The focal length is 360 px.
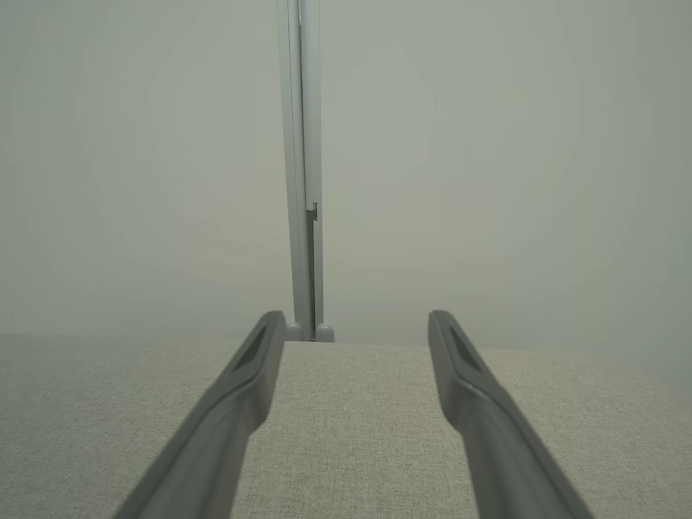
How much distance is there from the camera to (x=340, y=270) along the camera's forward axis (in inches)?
28.70

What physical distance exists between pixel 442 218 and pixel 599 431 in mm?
454

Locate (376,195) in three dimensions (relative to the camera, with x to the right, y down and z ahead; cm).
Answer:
(5.7, -11.8, 68.2)

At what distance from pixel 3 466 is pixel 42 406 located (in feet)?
0.239

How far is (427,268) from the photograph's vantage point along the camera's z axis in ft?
2.328

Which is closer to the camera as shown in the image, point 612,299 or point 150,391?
point 150,391

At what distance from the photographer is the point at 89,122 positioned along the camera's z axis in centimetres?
68.5

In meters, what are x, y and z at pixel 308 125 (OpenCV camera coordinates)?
(-0.068, -0.241, 0.663)

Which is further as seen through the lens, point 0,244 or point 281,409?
point 0,244

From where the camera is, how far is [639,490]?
0.745 ft

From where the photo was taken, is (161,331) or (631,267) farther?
(161,331)

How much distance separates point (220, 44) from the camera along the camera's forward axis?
25.04 inches

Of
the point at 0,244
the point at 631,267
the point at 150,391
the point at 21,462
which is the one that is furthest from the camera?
the point at 0,244

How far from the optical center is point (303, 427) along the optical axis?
280mm

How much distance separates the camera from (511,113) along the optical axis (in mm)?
624

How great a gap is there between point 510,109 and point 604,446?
54.4 cm

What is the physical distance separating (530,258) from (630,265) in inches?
7.55

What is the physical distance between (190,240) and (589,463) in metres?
0.725

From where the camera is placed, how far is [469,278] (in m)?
0.707

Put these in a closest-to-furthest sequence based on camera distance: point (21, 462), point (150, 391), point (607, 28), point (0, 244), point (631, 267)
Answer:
point (21, 462), point (150, 391), point (607, 28), point (631, 267), point (0, 244)

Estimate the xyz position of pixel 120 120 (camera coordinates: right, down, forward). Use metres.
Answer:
(-0.422, -0.258, 0.680)

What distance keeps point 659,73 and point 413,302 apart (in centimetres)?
56.8

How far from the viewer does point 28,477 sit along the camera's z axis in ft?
0.744
